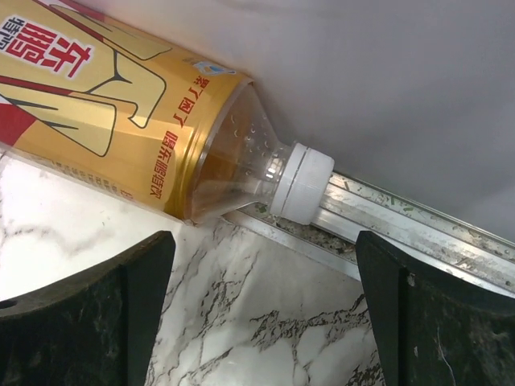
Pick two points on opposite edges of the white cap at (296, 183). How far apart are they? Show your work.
True span ≈ 1.6 cm
Opposite edges: (281, 177), (322, 194)
Span in the image = √((322 - 281)² + (194 - 177)²) = 44 px
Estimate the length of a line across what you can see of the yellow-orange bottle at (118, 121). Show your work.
True span ≈ 5.9 cm
Opposite edges: (92, 184), (155, 37)
Span in the image = √((155 - 92)² + (184 - 37)²) = 160 px
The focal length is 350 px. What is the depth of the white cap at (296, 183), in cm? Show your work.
Depth = focal length · true span / span in the image = 350 · 1.6 / 44 = 12.7 cm
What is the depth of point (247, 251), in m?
0.16
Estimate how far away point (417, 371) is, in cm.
8.8
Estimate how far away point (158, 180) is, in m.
0.12
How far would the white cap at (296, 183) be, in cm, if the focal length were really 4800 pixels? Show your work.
Depth = focal length · true span / span in the image = 4800 · 1.6 / 44 = 174.5 cm
